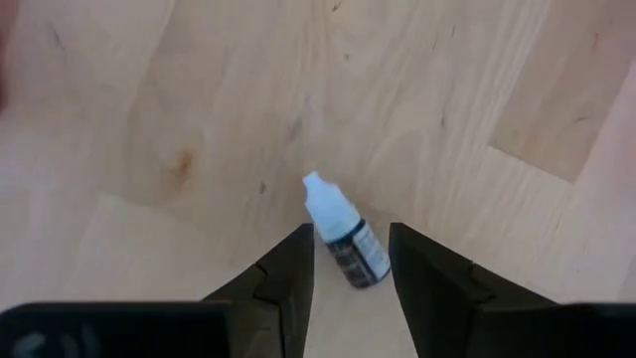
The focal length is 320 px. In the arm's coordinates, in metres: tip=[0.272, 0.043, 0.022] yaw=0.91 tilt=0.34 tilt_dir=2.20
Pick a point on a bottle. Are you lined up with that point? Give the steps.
Bottle: at (350, 239)
Going straight down, the gripper lands at: (344, 228)
Offset right in the image: about 0.002 m
Offset up in the image: about -0.004 m
Image right, in the arm's axes = (cos(yaw), sin(yaw)) = (cos(0.91), sin(0.91)) = (0.614, 0.790)
Image up, in the arm's axes = (-sin(yaw), cos(yaw)) = (-0.790, 0.614)
Move = offset right * image right + offset up * image up = 0.002 * (0.614, 0.790) + (-0.004) * (-0.790, 0.614) = (0.004, -0.001) m
Target = tip + move = (0.272, 0.043) + (0.004, -0.001) = (0.276, 0.042) m
Length of the move = sqrt(0.004^2 + (-0.001)^2) = 0.004 m
Lined up (within 0.02 m)? 0.004 < 0.02, so yes
